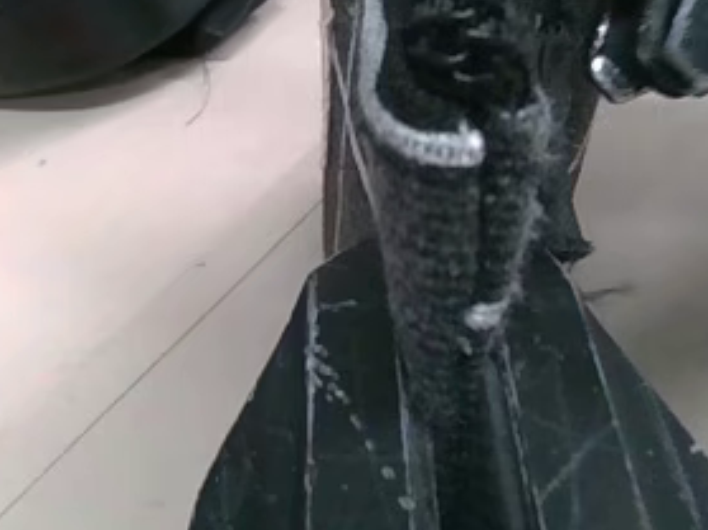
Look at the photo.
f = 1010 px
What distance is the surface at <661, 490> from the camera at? 6.3 cm
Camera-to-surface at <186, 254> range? 30.0 cm
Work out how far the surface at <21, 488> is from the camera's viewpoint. 23.5 cm
